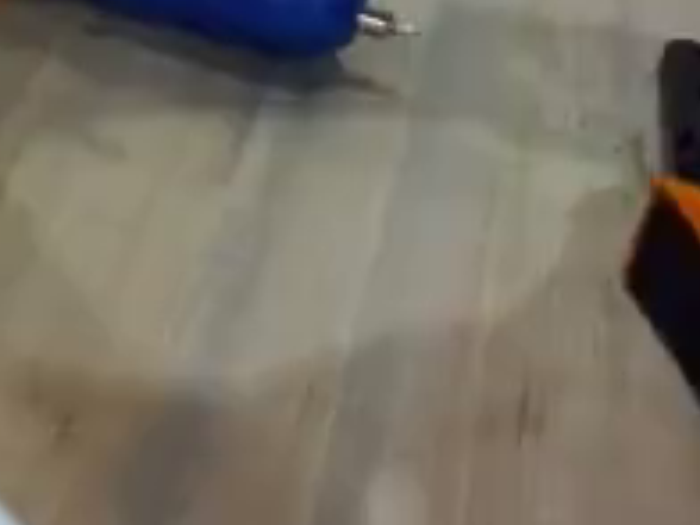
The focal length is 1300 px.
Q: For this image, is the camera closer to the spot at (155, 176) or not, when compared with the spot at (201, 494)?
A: No
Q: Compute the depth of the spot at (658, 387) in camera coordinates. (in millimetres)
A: 445mm
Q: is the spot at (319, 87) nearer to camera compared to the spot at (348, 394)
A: No
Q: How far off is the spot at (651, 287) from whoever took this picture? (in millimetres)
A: 227mm
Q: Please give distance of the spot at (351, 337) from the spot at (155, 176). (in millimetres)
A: 98mm
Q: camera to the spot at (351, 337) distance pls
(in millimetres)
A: 428mm
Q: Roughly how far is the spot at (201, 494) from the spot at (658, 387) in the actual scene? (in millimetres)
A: 158mm
